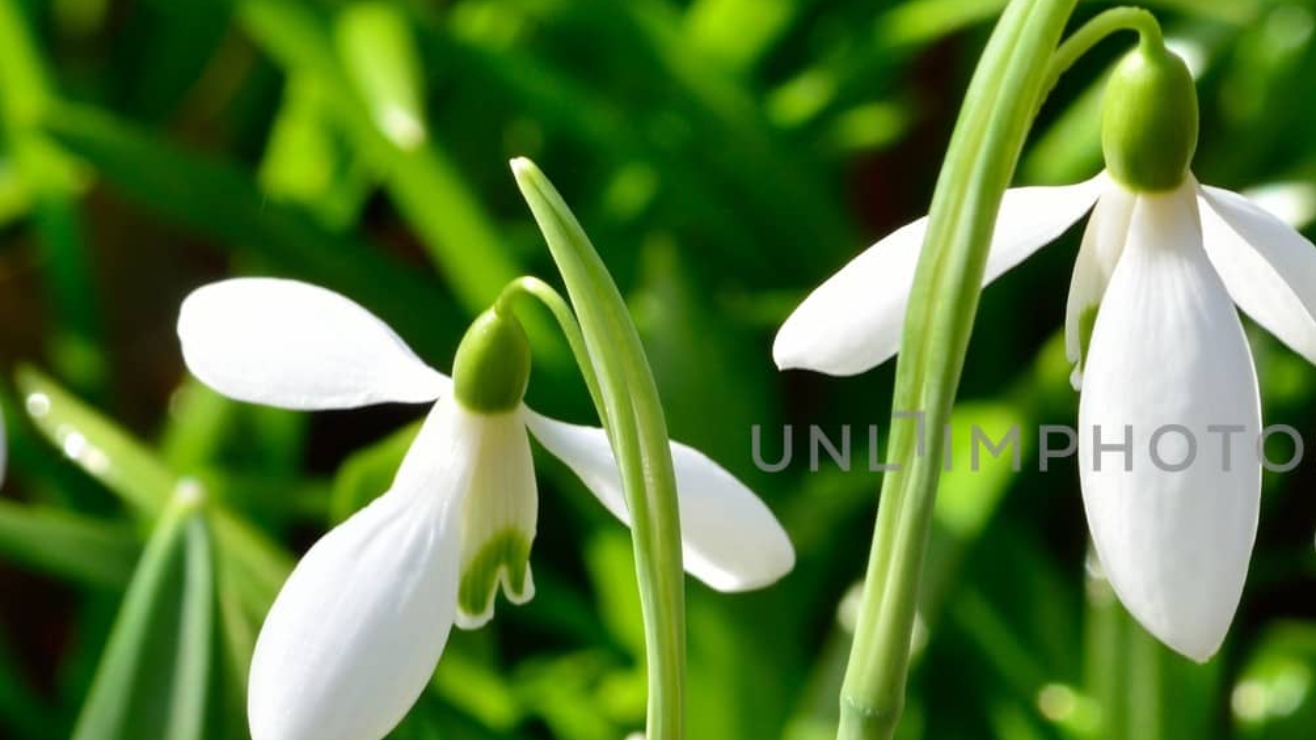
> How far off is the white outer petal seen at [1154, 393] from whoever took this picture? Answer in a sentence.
The white outer petal seen at [1154, 393] sits 6.1 inches from the camera.
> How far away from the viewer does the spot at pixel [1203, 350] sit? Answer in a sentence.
Seen from the camera, the spot at pixel [1203, 350] lies at a depth of 6.1 inches.
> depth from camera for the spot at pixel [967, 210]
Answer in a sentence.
Relative to the camera, the spot at pixel [967, 210] sits at a depth of 6.2 inches.
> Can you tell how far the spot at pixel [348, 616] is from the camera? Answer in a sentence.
The range from the camera to the spot at pixel [348, 616] is 6.4 inches.
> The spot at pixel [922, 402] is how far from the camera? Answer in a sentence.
The camera's distance to the spot at pixel [922, 402] comes out to 6.3 inches.
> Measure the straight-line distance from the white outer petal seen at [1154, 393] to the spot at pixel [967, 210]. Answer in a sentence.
The direct distance between the white outer petal seen at [1154, 393] and the spot at pixel [967, 210] works out to 0.5 inches.
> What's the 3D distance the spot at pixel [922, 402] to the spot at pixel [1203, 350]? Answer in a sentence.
The spot at pixel [922, 402] and the spot at pixel [1203, 350] are 0.6 inches apart.
